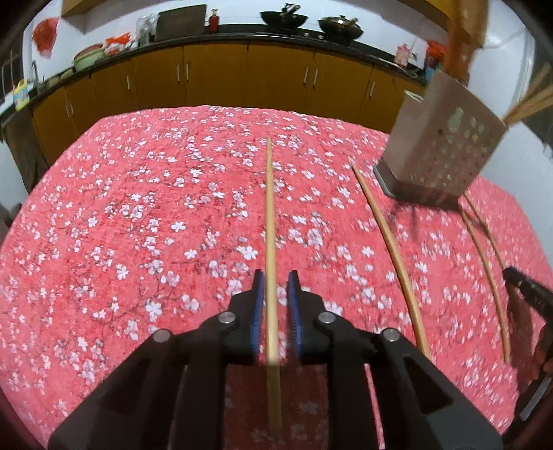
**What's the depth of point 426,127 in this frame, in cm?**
14 centimeters

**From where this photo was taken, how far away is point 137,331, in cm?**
10 centimeters

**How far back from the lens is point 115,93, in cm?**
92 centimeters

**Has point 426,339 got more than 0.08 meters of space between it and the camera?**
Yes

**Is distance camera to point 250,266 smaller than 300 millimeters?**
Yes

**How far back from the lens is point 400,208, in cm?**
20 centimeters

